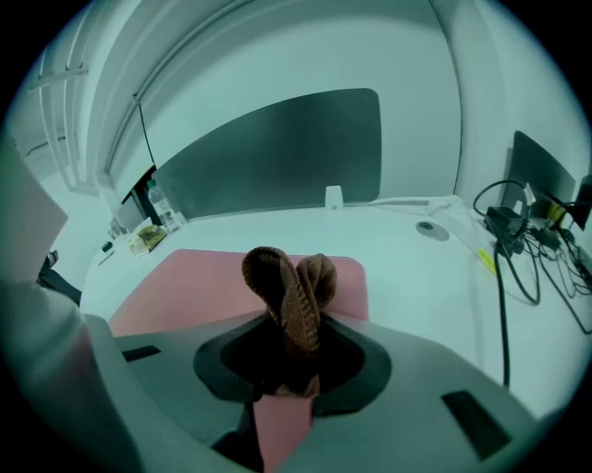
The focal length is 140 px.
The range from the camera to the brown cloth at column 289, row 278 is 8 centimeters.
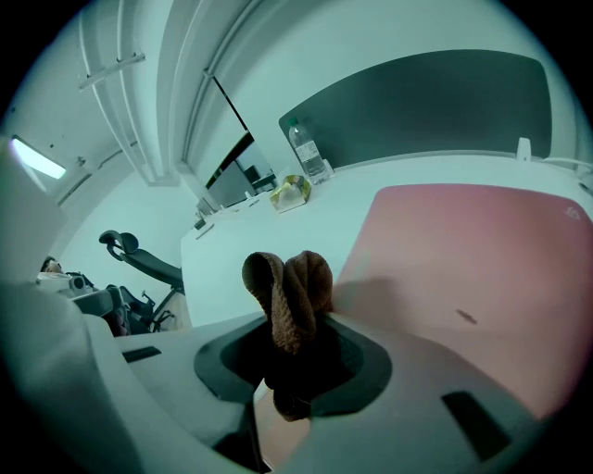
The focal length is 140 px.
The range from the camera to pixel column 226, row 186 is 94 centimeters.
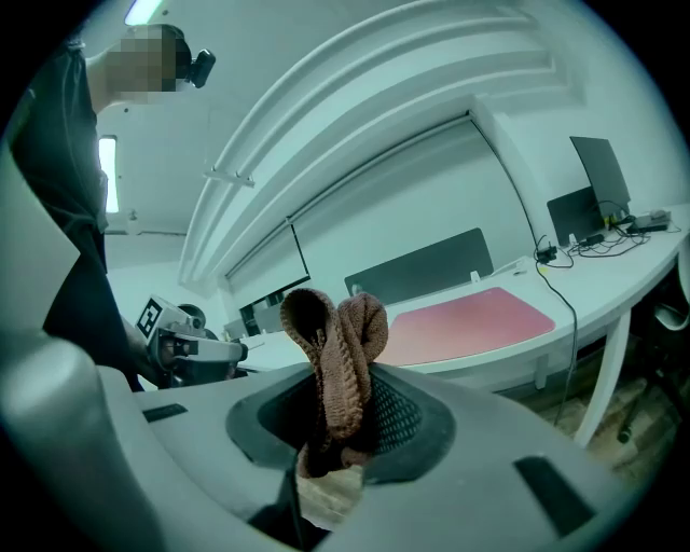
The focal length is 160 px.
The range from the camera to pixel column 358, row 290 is 91 centimeters.
